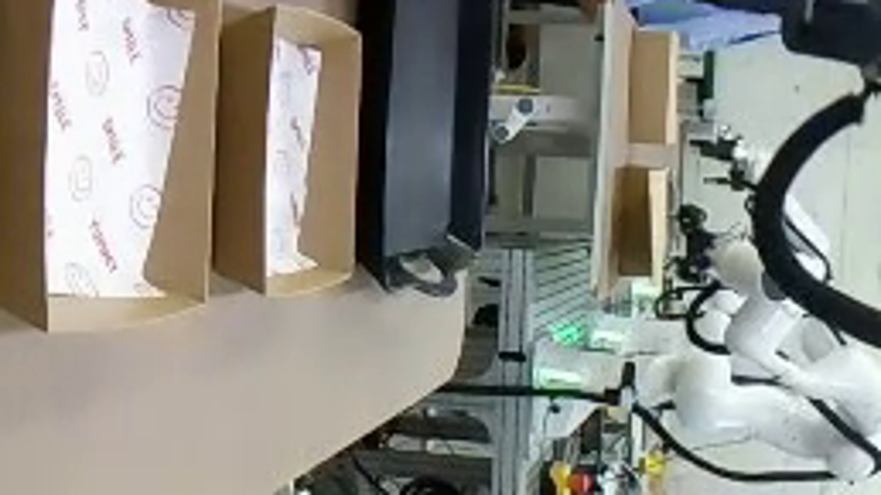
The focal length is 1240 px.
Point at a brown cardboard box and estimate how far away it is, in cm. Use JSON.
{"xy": [343, 63], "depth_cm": 71.2}
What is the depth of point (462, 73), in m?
0.992
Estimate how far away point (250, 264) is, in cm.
59.4
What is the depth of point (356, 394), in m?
0.860
